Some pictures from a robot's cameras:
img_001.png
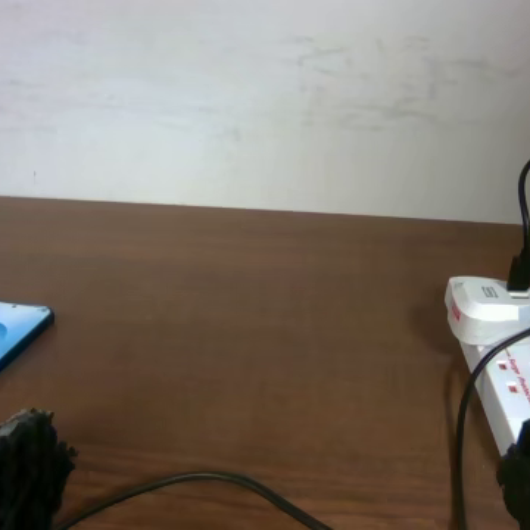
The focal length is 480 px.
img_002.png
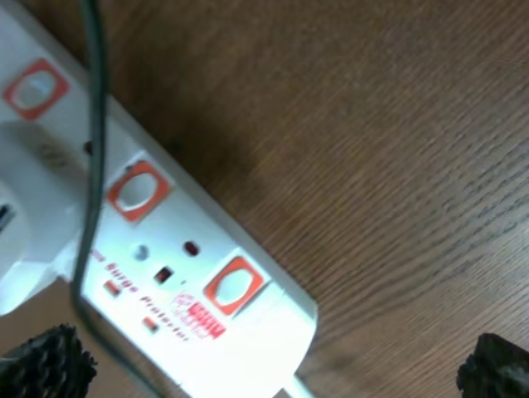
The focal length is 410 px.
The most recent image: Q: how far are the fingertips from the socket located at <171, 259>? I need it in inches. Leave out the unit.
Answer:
3.3
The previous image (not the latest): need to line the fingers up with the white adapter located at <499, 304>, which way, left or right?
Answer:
right
